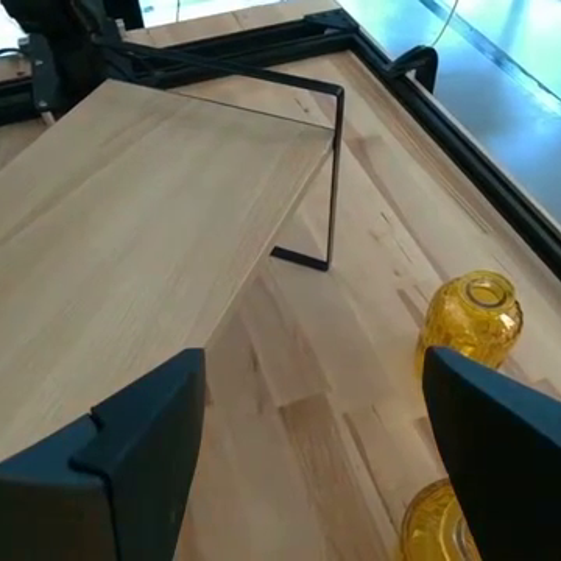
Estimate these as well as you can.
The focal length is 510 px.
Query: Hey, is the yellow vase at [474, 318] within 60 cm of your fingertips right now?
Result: yep
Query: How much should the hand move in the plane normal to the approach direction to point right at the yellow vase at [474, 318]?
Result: right by 11.9 cm, down by 8.1 cm
